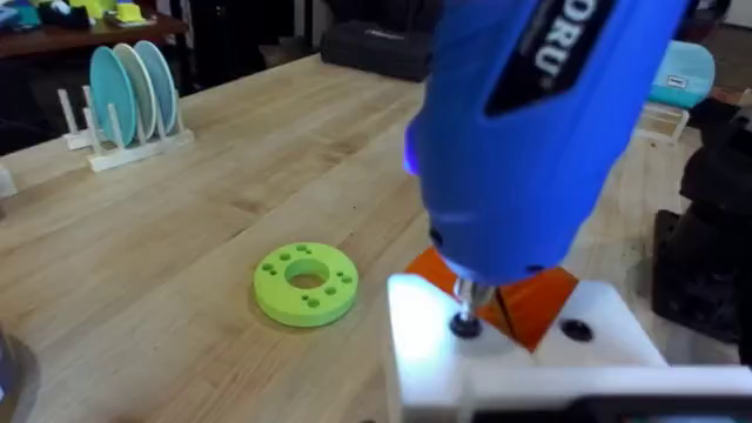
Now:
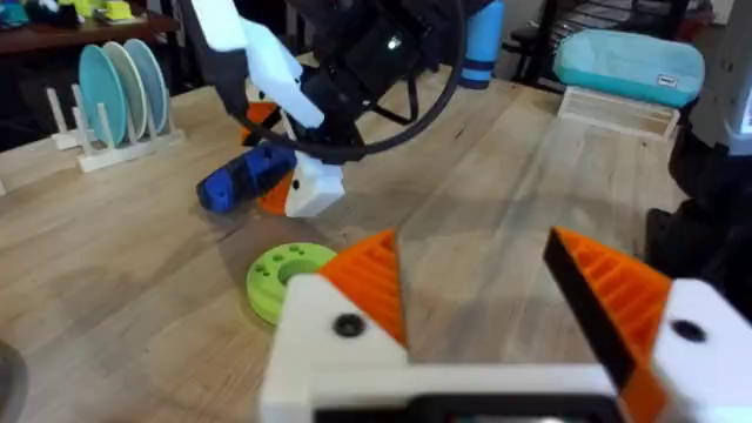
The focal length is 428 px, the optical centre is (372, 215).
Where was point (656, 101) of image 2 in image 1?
[664, 102]
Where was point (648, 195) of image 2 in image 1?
[656, 196]
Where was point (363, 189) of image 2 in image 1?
[371, 189]
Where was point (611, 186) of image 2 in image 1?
[619, 187]
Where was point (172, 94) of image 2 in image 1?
[181, 95]
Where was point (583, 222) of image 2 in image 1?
[590, 223]
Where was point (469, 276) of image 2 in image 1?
hidden
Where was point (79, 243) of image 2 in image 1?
[89, 242]
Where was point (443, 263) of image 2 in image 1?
hidden
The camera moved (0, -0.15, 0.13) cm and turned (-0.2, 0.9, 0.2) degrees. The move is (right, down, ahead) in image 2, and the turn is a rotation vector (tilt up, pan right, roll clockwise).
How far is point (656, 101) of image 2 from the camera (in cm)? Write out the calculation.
In image 1: (664, 102)
Lens distortion: small
With the camera's turn undone = (664, 102) rotated by (0.2, -0.9, -0.2) degrees = (654, 101)
Shift in x = 654 − 656 = -2 px, too small to triangulate
Depth by eye ≈ 73.3 cm
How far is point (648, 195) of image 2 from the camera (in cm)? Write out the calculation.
In image 1: (656, 196)
Lens distortion: small
With the camera's turn undone = (656, 196) rotated by (0.2, -0.9, -0.2) degrees = (646, 194)
Shift in x = 646 − 648 = -2 px, too small to triangulate
Depth by eye ≈ 58.2 cm
